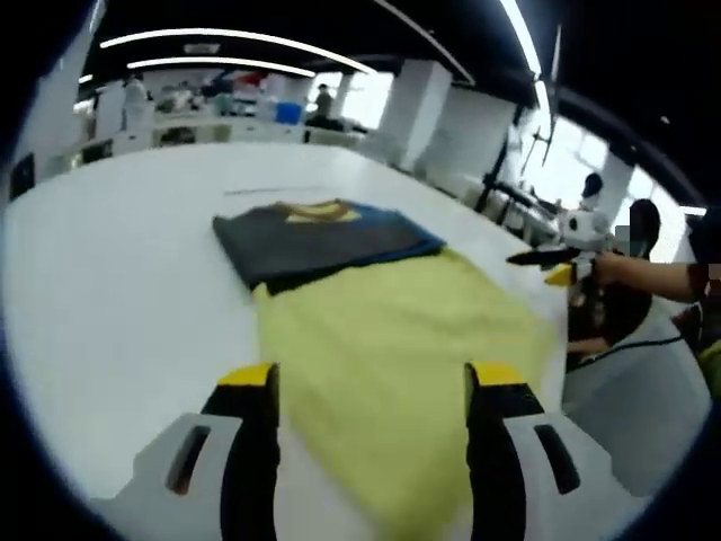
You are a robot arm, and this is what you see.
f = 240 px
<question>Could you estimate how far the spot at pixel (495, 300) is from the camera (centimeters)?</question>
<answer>It's roughly 31.1 cm from the lens.</answer>
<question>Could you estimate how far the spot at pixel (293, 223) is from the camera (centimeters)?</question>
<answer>It's roughly 32.2 cm from the lens.</answer>
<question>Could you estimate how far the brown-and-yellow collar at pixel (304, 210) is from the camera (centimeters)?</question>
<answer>It's roughly 36.5 cm from the lens.</answer>
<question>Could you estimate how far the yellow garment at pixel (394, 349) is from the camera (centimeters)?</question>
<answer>It's roughly 19.5 cm from the lens.</answer>
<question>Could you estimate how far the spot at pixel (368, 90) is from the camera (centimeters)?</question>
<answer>It's roughly 441.1 cm from the lens.</answer>
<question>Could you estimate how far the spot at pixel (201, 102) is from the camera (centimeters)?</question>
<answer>It's roughly 333.5 cm from the lens.</answer>
